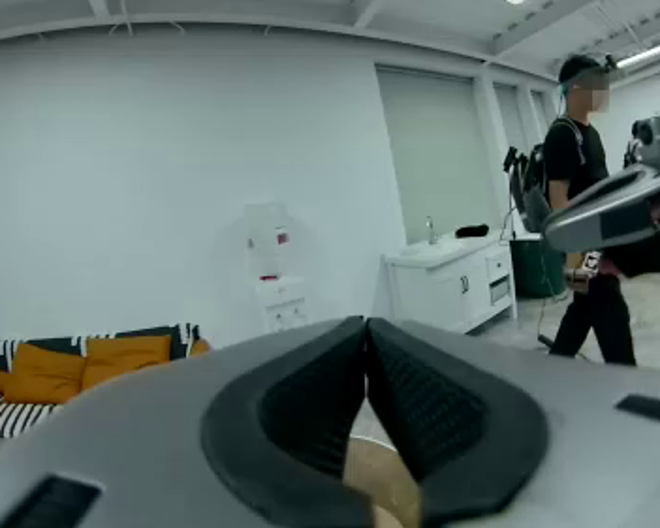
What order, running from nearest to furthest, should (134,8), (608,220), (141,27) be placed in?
(608,220) < (134,8) < (141,27)

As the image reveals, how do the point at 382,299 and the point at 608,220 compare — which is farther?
the point at 382,299

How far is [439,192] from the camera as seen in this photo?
270.8 centimetres

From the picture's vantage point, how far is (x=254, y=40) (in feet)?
5.846

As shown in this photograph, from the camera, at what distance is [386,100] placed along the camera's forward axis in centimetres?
239.4

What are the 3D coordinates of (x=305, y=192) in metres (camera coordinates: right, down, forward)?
(-0.189, -0.523, 2.078)

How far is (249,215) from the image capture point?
1.721 m

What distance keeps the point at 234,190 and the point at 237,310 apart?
0.828m

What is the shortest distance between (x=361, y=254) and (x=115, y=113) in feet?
6.880

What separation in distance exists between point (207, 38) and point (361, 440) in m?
2.625

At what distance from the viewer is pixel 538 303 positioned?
2.472 meters

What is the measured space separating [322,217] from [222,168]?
31.75 inches

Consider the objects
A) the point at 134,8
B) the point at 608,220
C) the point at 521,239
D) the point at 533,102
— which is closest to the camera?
the point at 608,220

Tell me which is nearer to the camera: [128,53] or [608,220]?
[608,220]

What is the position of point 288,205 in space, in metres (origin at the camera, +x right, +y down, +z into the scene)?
(-0.307, -0.415, 2.050)

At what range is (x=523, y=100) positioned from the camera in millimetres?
3135

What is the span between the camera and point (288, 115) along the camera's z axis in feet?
6.434

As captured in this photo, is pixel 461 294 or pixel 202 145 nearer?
pixel 202 145

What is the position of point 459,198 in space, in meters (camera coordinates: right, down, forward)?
(1.405, -0.665, 2.822)

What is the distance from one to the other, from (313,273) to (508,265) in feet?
5.517

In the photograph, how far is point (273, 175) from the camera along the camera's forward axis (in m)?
1.982

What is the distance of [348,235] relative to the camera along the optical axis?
2.236 meters

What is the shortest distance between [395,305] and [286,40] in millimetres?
2414
